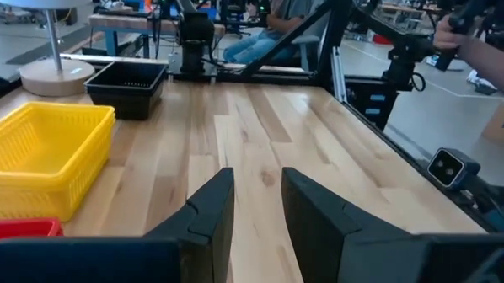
Input: Hey, is the yellow basket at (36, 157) within 0.6 m of your fingertips right now?
a) No
b) Yes
Output: b
Input: Question for the scene: gripper goes 0.25 m ahead in its facing direction — is the black basket there still beyond it?
a) Yes
b) No
Output: a
